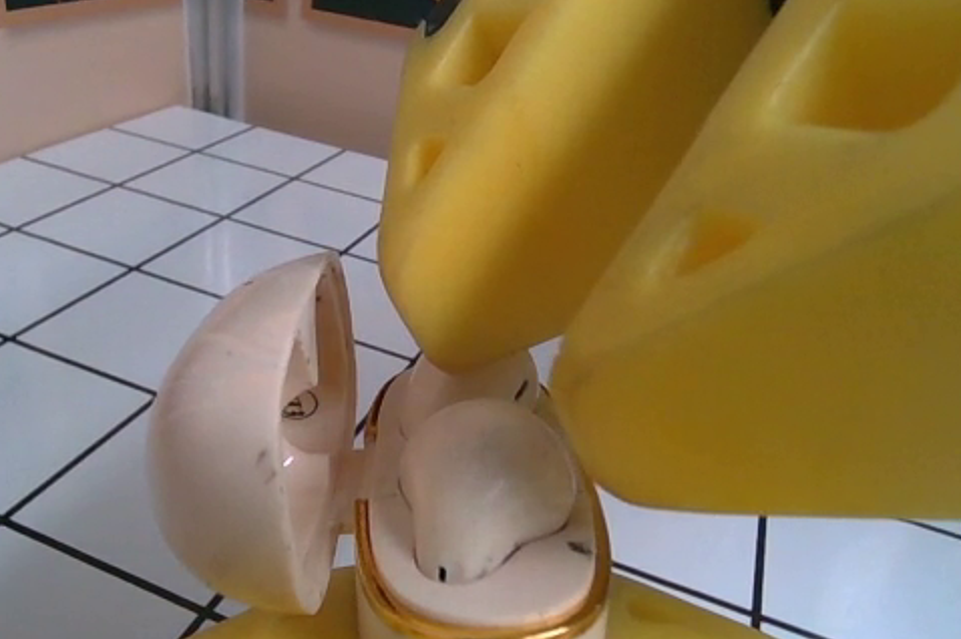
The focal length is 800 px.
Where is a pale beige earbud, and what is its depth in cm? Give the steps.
Pixel: (485, 471)
Opposite edges: (434, 413), (518, 548)
Apparent span = sqrt((518 - 434)^2 + (548 - 413)^2) = 159 px
Real span: about 1.4 cm
Depth = focal length * real span / apparent span = 800 * 1.4 / 159 = 7.0 cm
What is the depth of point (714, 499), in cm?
5.5
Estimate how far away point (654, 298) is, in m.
0.05
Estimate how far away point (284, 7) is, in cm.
78.5
